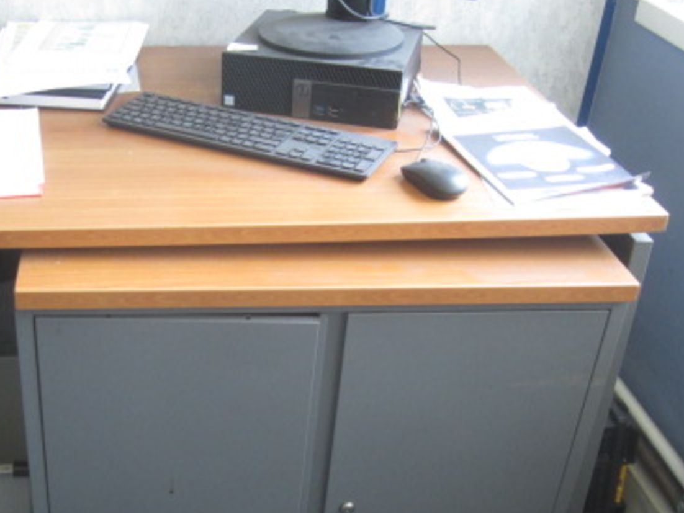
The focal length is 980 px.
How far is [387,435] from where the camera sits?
4.37 feet

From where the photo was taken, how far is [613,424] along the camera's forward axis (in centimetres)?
174

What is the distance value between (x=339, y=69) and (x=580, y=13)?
2.21 feet

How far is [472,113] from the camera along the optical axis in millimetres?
1580

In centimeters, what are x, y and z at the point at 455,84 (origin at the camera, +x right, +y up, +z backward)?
(19, 29, -171)

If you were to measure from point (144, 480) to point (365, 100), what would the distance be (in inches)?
25.6

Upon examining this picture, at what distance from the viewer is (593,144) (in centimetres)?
147

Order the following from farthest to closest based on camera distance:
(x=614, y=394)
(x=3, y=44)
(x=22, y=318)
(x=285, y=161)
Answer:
(x=614, y=394) → (x=3, y=44) → (x=285, y=161) → (x=22, y=318)

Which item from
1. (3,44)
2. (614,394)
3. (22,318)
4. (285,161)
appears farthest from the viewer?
(614,394)

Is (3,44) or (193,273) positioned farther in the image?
(3,44)

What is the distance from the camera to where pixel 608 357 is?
1.33 metres

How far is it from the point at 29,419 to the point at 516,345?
0.64m

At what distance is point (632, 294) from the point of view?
1.27 metres

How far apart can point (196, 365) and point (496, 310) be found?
39 centimetres

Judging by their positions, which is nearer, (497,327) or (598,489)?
(497,327)

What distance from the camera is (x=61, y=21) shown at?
5.85ft

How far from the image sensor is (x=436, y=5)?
1.91 metres

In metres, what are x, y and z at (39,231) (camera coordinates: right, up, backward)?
(-0.36, 0.03, -1.16)

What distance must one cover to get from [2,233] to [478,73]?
3.12ft

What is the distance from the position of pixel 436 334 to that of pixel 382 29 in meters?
0.58

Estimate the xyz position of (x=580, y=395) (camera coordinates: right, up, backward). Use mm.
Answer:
(321, -189, -1351)

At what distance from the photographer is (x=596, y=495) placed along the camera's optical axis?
178 centimetres

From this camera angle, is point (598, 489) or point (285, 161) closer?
point (285, 161)
